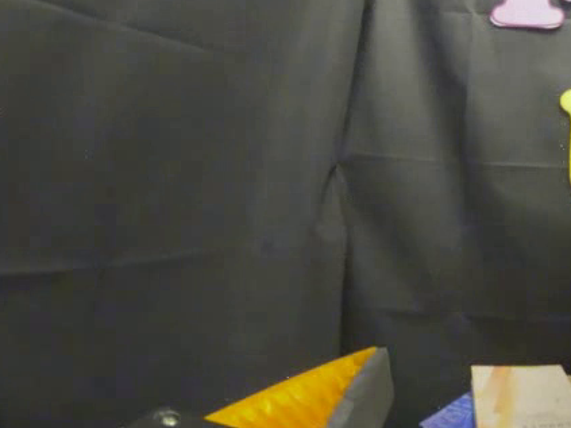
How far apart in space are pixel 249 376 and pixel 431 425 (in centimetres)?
39.3

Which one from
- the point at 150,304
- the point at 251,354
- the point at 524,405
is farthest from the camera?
the point at 251,354

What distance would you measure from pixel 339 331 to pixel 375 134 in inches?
22.46

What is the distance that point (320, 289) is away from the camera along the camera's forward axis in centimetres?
102.4

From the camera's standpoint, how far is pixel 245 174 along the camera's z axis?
0.856m

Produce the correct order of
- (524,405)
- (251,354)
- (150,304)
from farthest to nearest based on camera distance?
(251,354), (150,304), (524,405)

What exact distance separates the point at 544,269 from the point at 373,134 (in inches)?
21.66

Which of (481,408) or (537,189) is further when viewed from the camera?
(537,189)

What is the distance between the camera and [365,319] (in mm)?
1071

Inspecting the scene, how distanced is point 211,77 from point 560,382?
0.898m

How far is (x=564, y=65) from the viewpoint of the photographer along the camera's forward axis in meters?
0.792

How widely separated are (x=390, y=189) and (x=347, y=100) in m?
0.279

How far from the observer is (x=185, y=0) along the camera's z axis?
68.2cm

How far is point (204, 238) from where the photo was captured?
80.4 centimetres

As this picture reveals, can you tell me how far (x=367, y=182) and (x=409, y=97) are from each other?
25.8cm

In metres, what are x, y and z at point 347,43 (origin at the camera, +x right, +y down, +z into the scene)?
(0.136, -0.484, 1.017)

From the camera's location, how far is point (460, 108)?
92.2cm

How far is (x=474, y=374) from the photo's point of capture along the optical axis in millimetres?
737

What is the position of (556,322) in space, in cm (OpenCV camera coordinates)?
(59.4, 32.0, 84.5)

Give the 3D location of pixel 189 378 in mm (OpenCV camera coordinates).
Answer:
(-221, 357, 785)

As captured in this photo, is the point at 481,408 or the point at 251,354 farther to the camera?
the point at 251,354

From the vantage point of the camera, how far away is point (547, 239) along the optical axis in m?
0.828
